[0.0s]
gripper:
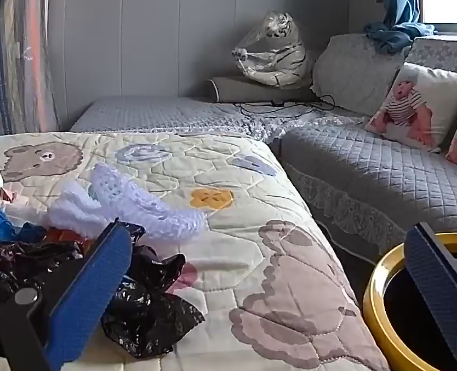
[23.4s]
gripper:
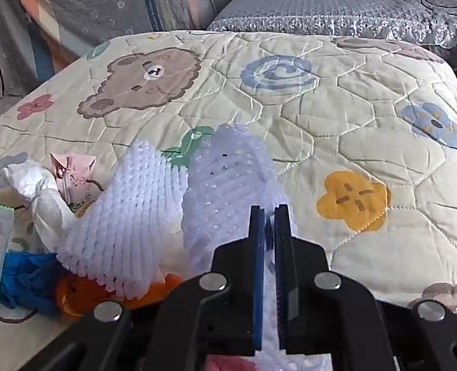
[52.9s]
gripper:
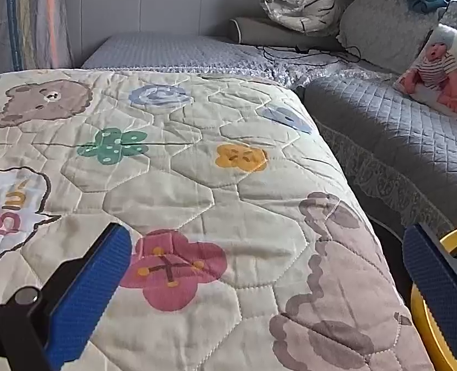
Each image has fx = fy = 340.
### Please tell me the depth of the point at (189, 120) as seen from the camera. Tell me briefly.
0.478 meters, roughly.

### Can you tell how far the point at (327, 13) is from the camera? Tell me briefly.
The point at (327, 13) sits about 1.865 meters away.

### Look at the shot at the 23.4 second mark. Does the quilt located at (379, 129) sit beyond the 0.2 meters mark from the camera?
yep

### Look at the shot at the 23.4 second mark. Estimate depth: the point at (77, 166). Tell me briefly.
Somewhere near 0.330 meters.

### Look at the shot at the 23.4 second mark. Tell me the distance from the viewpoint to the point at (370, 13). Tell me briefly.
Around 0.979 meters.

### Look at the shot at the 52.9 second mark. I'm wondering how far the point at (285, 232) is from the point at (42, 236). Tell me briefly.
The distance is about 0.210 meters.

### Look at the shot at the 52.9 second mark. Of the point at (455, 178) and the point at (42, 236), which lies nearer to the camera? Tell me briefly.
The point at (42, 236) is closest.

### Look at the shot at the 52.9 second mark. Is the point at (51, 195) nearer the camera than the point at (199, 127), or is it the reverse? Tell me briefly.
The point at (51, 195), I think.

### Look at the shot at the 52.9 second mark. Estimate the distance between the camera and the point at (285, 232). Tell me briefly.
0.278 meters, roughly.

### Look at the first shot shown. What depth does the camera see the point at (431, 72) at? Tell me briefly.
Close to 1.172 meters.

